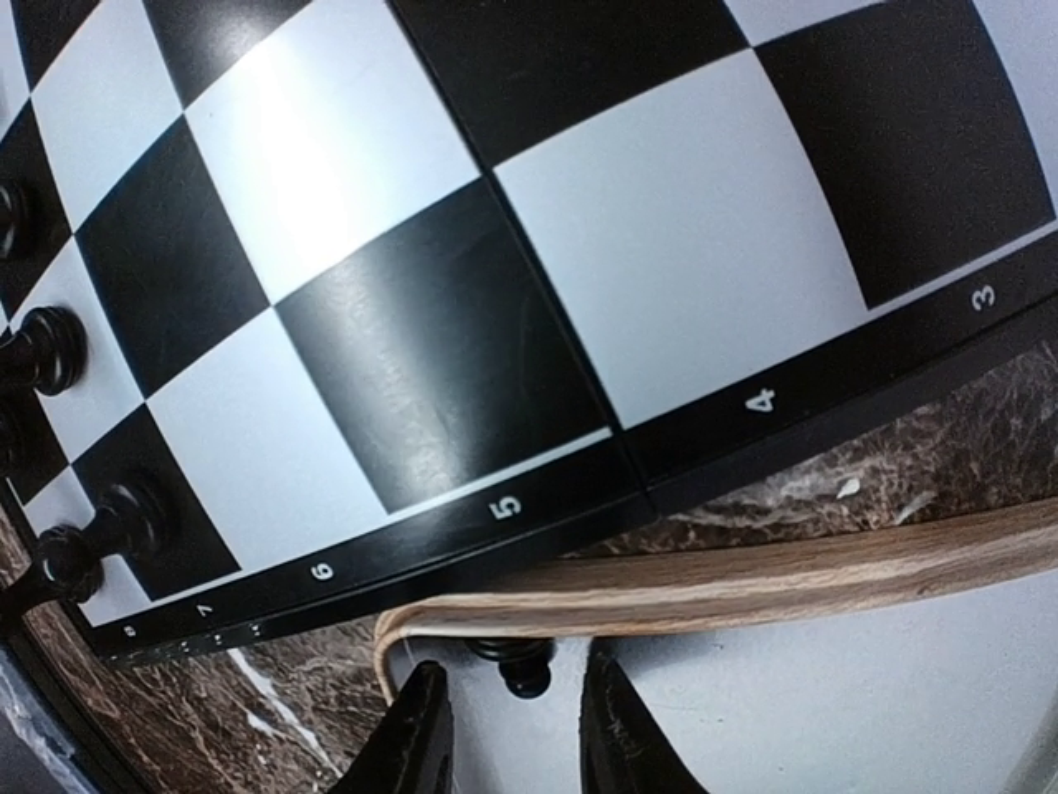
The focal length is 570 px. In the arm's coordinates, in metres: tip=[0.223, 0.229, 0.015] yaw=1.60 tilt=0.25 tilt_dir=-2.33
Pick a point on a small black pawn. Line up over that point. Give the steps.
Small black pawn: at (45, 354)
Going straight down, the gripper lands at: (516, 686)
Offset right in the image ≈ -0.076 m
Offset up in the image ≈ 0.063 m
Image right, in the arm's axes = (cos(yaw), sin(yaw)) = (cos(1.60), sin(1.60)) = (-0.029, 1.000)
Image up, in the arm's axes = (-sin(yaw), cos(yaw)) = (-1.000, -0.029)
Move = offset right × image right + offset up × image up = -0.076 × (-0.029, 1.000) + 0.063 × (-1.000, -0.029) = (-0.061, -0.078) m
Target = tip + move = (0.223, 0.229) + (-0.061, -0.078) = (0.162, 0.151) m
Distance to move = √((-0.061)² + (-0.078)²) = 0.099 m
Lined up before the move (within 0.02 m)? 0.099 ≥ 0.02, so no
